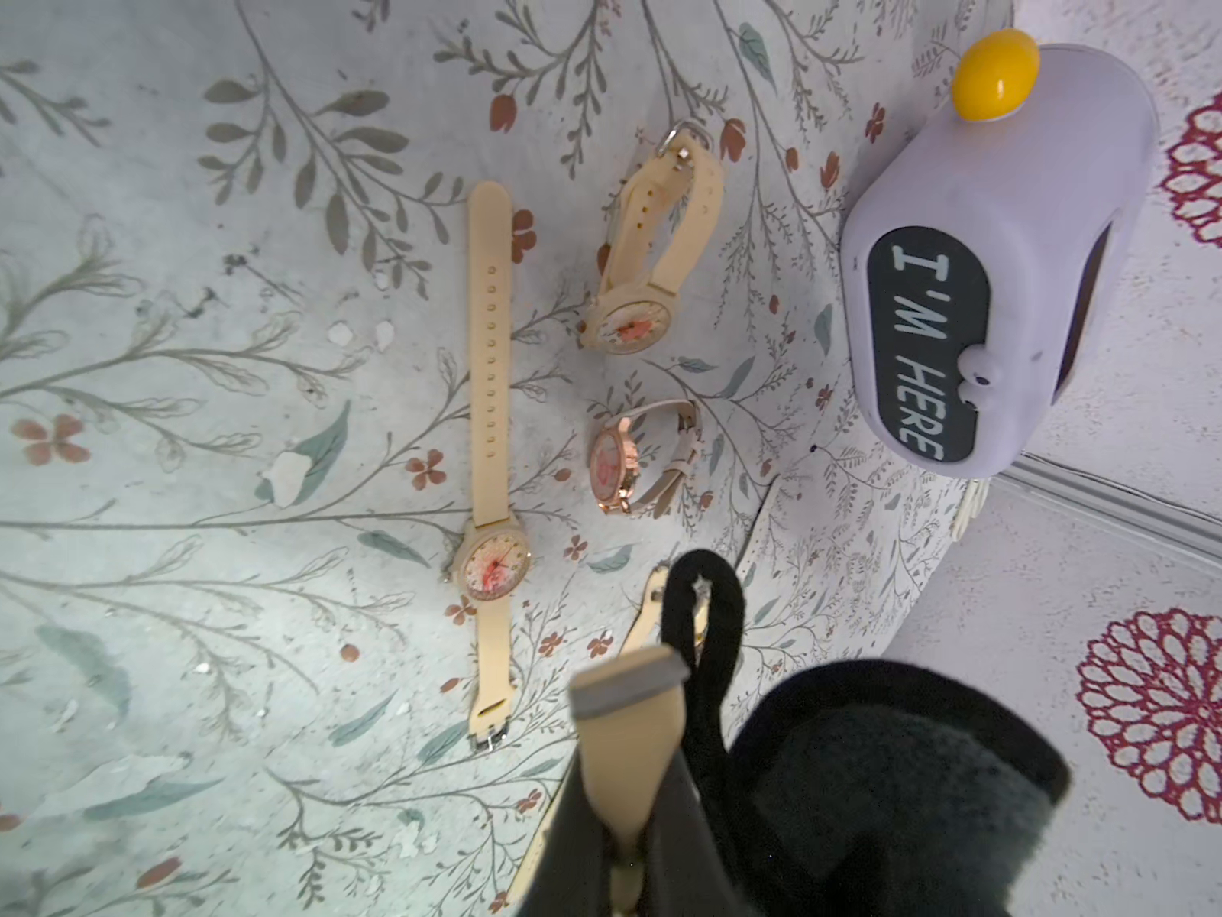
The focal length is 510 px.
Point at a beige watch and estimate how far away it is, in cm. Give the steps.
Pixel: (493, 558)
Opposite edges: (484, 748), (507, 193)
Size in pixels = √((507 − 484)² + (748 − 193)²) = 555 px
Actual size ≈ 22.2 cm
Depth = focal length × actual size ÷ size in pixels = 510 × 22.2 ÷ 555 = 20.4 cm
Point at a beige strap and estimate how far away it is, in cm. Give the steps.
Pixel: (487, 278)
Opposite edges: (488, 523), (490, 182)
Size in pixels = √((490 − 488)² + (523 − 182)²) = 341 px
Actual size ≈ 10.9 cm
Depth = focal length × actual size ÷ size in pixels = 510 × 10.9 ÷ 341 = 16.3 cm
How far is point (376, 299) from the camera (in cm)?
14.7
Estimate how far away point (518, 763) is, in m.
0.265
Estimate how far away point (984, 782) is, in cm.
10.1
